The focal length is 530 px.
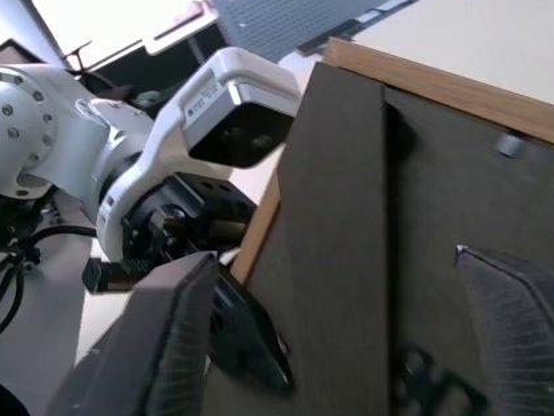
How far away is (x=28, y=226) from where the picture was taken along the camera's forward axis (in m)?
0.320

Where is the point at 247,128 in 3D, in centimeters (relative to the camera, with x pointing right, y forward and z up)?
(-1.2, 21.9, 3.3)

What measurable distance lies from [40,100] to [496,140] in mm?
221

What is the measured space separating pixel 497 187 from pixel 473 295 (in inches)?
2.38

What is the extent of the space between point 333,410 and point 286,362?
0.100ft

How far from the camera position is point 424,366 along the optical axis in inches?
6.13

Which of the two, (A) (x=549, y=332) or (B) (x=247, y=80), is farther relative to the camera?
(B) (x=247, y=80)

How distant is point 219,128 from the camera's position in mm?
214

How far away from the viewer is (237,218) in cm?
25.0

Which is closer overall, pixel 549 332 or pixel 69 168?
pixel 549 332

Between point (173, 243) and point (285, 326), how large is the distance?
6.5cm

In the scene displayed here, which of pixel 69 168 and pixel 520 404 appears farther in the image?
pixel 69 168

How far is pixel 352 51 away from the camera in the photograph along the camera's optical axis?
7.66 inches

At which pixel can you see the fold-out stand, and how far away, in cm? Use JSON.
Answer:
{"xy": [349, 258], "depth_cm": 17.5}

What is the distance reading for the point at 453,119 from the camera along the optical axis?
164mm

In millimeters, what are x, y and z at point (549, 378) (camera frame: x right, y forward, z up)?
(36, 68, -23)

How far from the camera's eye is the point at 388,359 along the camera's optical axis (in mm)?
162

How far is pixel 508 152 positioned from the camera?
148 mm
